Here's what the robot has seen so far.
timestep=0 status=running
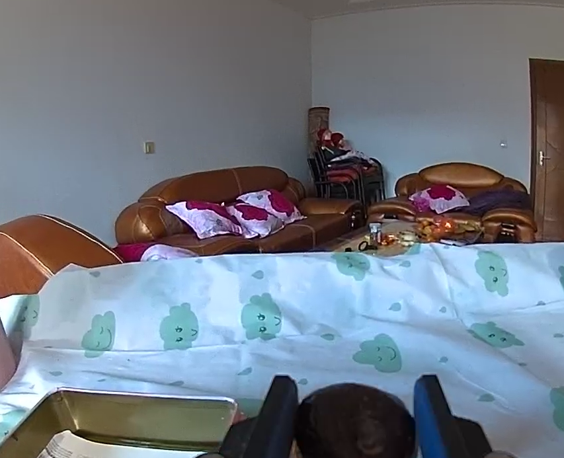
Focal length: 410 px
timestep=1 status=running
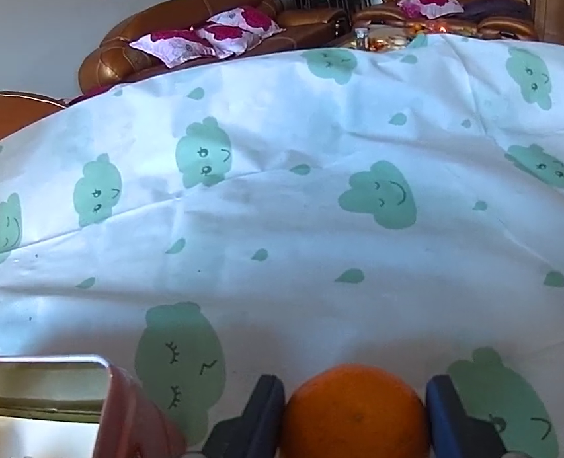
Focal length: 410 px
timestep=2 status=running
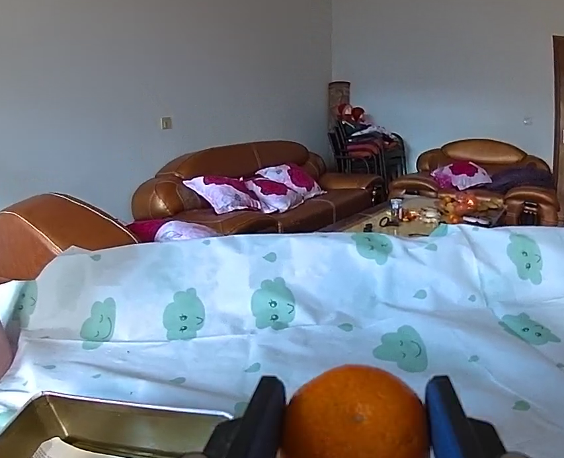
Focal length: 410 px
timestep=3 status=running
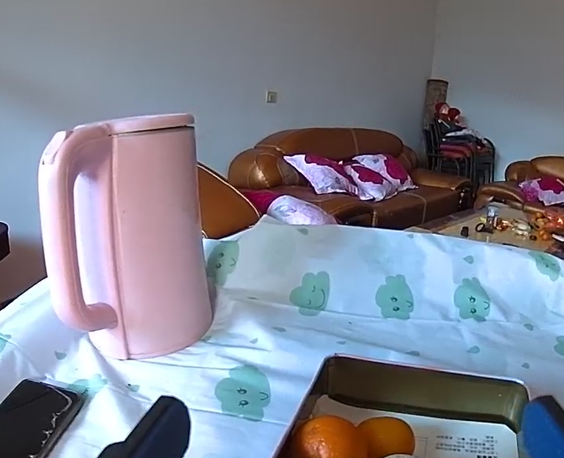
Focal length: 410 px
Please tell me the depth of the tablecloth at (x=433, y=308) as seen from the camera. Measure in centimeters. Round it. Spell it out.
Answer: Forty-three centimetres
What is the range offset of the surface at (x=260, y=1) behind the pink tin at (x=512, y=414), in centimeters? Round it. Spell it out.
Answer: Two hundred forty-seven centimetres
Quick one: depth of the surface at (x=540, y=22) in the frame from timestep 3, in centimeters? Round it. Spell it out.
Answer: Three hundred forty-five centimetres
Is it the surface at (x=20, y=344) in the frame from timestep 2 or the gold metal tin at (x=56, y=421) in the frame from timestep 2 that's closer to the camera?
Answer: The gold metal tin at (x=56, y=421) in the frame from timestep 2
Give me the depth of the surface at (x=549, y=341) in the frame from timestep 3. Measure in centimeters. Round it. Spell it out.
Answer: Thirty-six centimetres
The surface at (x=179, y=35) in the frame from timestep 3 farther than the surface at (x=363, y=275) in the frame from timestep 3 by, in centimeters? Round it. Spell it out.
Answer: One hundred ninety-one centimetres
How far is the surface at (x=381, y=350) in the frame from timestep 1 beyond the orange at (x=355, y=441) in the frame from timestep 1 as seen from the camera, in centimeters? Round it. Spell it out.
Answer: Six centimetres
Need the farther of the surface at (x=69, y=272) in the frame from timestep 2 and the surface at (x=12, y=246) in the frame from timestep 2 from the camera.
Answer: The surface at (x=12, y=246) in the frame from timestep 2
